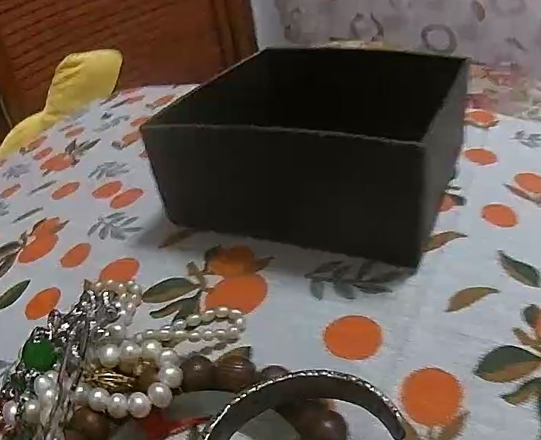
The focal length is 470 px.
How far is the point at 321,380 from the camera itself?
0.120 meters

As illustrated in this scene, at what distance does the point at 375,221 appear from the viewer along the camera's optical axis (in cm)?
17.9

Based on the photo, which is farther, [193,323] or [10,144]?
[10,144]

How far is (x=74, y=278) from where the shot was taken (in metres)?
0.221

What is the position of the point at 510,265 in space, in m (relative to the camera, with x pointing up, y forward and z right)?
(-0.015, 0.178, 0.100)

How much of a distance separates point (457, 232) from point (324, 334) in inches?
3.30

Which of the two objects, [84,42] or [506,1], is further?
[506,1]

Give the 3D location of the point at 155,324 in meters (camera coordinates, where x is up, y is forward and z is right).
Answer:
(-0.041, 0.183, -0.047)

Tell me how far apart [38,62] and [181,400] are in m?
0.911

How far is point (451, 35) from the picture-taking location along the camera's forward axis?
185.1 centimetres

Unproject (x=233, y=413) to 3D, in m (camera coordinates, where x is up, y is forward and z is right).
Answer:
(-0.051, 0.118, -0.010)

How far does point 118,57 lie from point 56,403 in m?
0.647

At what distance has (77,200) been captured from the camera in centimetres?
29.2

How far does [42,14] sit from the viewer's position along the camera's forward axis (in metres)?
0.815

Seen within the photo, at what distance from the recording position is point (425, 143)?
0.153m

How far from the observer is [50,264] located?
23.7cm

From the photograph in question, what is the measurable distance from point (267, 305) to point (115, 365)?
0.064 metres

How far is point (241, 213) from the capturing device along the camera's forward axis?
0.693 feet

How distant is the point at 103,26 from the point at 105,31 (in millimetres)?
15

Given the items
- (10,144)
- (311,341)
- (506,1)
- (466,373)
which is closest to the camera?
(466,373)

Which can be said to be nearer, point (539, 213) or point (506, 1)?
point (539, 213)

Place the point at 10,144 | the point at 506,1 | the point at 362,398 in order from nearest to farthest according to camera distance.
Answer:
the point at 362,398
the point at 10,144
the point at 506,1

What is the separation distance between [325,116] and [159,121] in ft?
0.384
